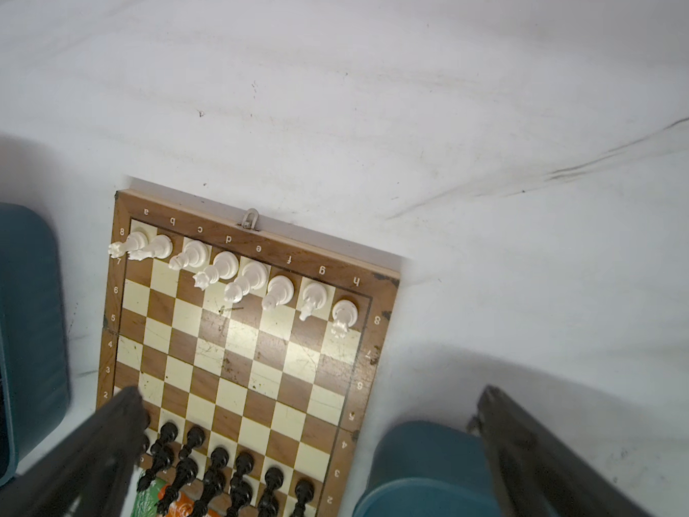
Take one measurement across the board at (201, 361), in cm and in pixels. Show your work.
Physical span ≈ 23.9 cm
Edge pixels: (102, 334), (366, 406)
Span in the image = √((366 − 102)² + (406 − 334)²) = 274 px
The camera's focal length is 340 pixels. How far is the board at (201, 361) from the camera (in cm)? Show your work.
Depth = focal length × physical span ÷ span in the image = 340 × 23.9 ÷ 274 = 29.7 cm
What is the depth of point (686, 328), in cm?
21.0
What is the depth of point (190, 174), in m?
0.284
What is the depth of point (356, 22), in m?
0.235
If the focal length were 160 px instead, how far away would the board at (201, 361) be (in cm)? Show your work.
Depth = focal length × physical span ÷ span in the image = 160 × 23.9 ÷ 274 = 14.0 cm
